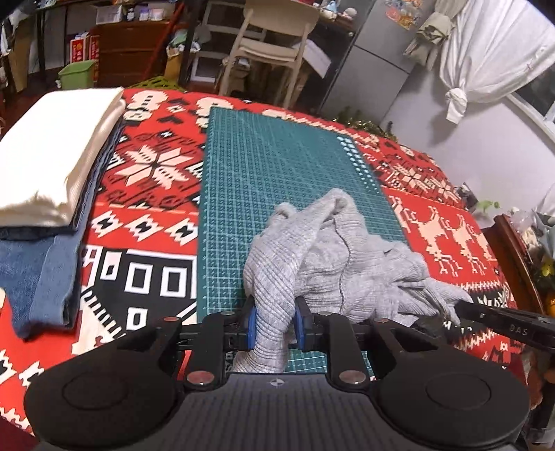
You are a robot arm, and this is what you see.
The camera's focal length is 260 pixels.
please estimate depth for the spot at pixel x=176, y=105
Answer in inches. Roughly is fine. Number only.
15
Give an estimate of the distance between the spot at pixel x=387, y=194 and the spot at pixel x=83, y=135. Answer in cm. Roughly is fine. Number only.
46
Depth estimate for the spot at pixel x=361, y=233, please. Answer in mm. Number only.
188
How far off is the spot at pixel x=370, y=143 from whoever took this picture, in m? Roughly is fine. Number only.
0.54
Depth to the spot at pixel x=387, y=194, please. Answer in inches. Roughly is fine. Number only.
17
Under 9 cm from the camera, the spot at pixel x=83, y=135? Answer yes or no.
No
